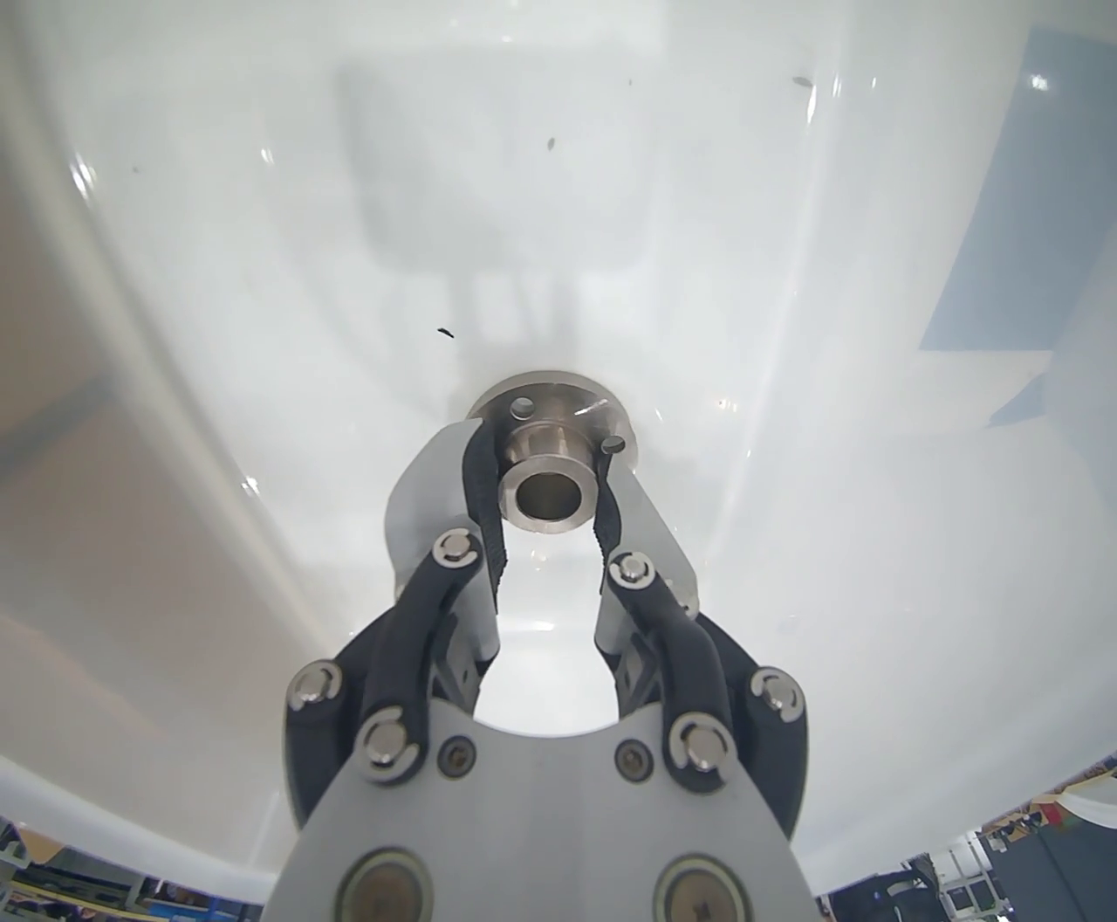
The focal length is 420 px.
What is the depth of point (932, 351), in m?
0.12
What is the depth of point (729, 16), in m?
0.07
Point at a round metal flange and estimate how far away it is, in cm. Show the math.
Position in the image: (552, 421)
Edge pixels: (533, 373), (584, 522)
Size in pixels = √((584 - 533)² + (522 - 373)²) = 157 px
True size ≈ 4.8 cm
Depth = focal length × true size / size in pixels = 420 × 4.8 / 157 = 12.8 cm
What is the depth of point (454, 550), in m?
0.09
